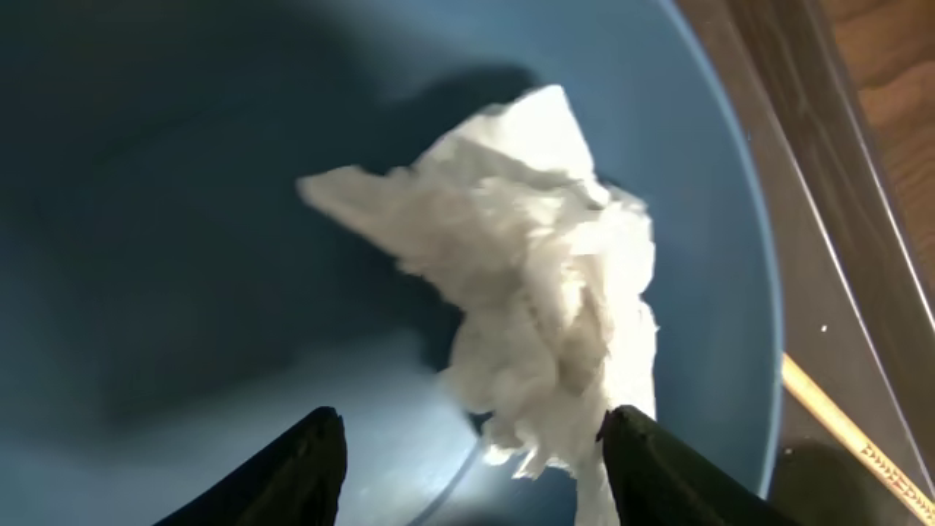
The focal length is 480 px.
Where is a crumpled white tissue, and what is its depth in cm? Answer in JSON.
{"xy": [539, 278], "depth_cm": 9.7}
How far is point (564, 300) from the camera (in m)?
0.097
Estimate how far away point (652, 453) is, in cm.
7.3
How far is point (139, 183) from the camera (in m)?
0.103
